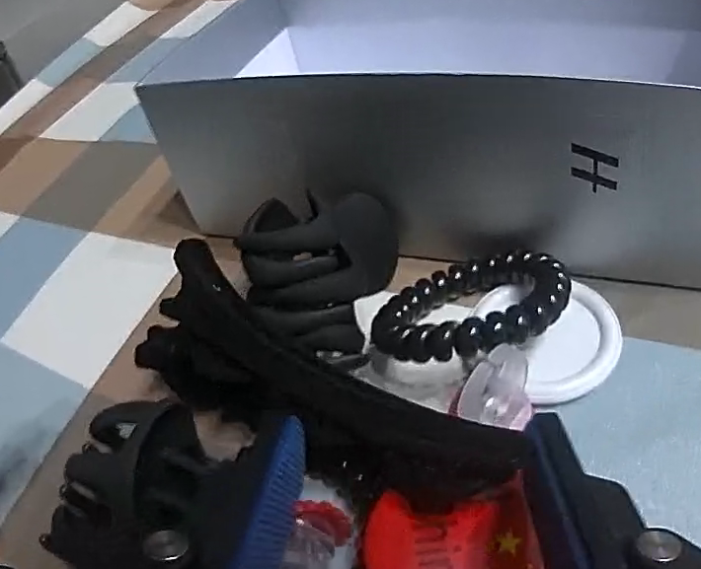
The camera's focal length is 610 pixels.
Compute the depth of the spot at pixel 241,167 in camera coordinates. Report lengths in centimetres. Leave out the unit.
18.7

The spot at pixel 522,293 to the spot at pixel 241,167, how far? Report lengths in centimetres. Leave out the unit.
9.4

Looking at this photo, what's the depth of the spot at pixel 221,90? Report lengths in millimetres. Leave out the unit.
166

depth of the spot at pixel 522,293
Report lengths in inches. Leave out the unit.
6.5

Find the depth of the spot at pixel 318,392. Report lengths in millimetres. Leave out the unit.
125

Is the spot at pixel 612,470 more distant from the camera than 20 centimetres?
no

